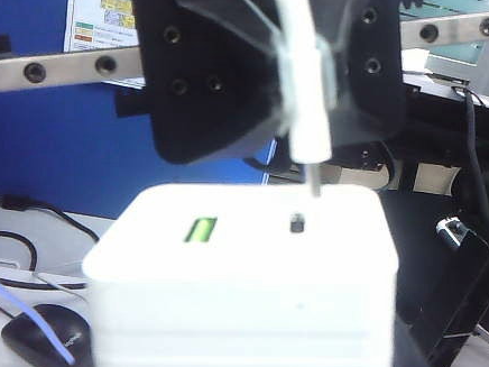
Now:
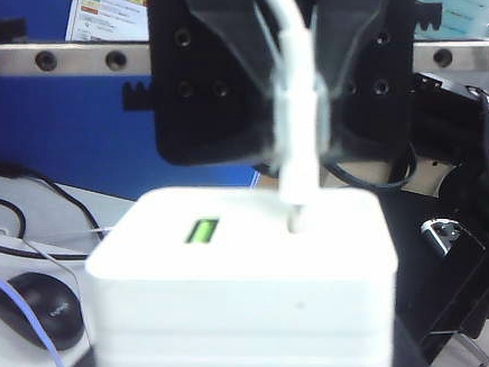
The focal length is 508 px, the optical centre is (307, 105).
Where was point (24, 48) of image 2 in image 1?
moved
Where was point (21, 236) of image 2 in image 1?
[33, 268]
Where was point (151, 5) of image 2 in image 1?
moved
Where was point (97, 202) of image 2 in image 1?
[106, 228]
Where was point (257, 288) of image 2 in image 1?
moved
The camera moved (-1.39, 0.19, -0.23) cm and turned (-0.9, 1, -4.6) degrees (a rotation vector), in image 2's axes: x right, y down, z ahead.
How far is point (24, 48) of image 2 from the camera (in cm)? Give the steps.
In image 1: it moved, so can't triangulate
Depth: about 15.1 cm
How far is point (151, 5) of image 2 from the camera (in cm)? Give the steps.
In image 1: it moved, so can't triangulate
Depth: about 14.7 cm
